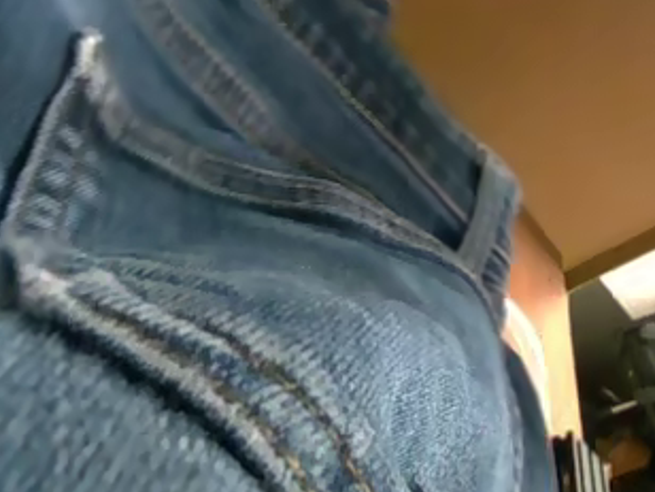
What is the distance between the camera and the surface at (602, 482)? 60 cm
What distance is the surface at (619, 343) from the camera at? 256 cm
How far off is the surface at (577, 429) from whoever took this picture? 66 cm
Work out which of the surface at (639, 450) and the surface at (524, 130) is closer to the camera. the surface at (524, 130)
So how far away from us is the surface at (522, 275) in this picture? 74 cm
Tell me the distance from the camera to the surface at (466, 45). 77 cm
